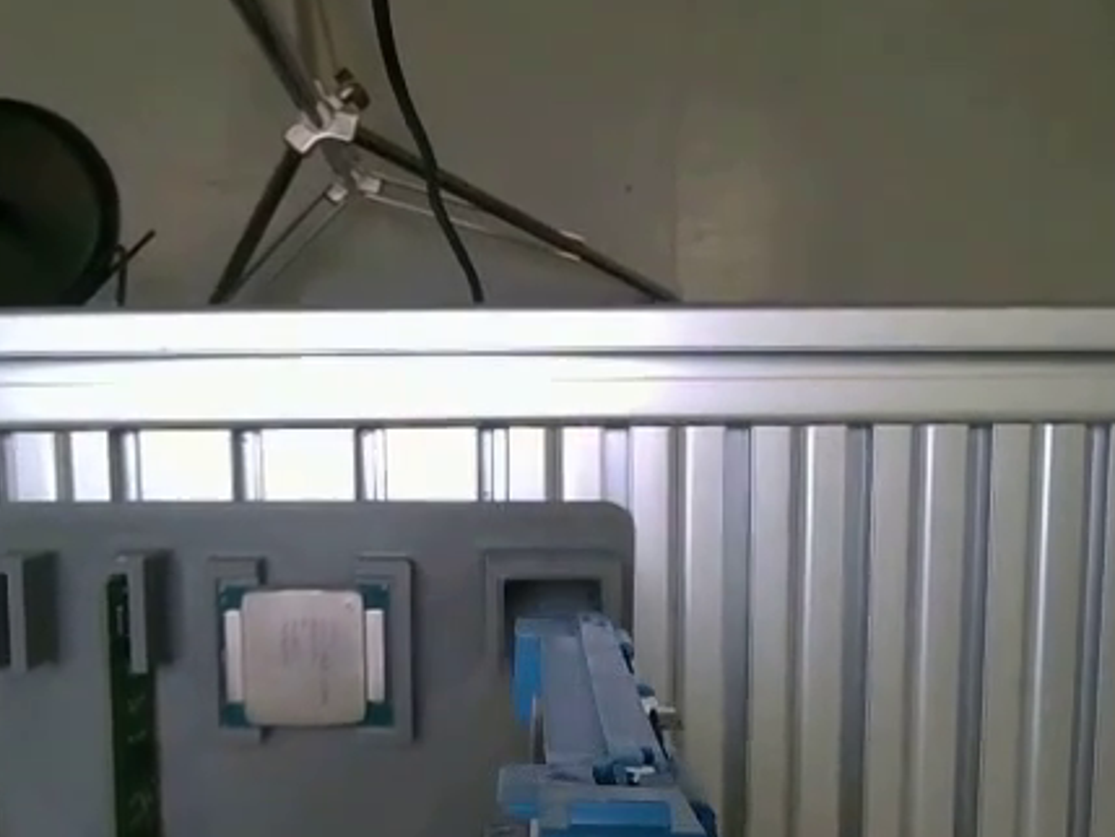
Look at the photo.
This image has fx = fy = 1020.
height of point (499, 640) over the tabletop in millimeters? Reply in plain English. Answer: Point (499, 640) is 17 millimetres above the tabletop.
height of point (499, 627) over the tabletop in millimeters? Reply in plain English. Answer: Relative to the tabletop, the height of point (499, 627) is 17 millimetres.
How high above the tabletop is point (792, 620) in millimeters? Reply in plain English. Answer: Point (792, 620) is 0 millimetres above the tabletop.
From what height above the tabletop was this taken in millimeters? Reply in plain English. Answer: The lens's height over the tabletop is 330 millimetres.
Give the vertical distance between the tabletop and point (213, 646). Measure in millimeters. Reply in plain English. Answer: Point (213, 646) is 15 millimetres above the tabletop.
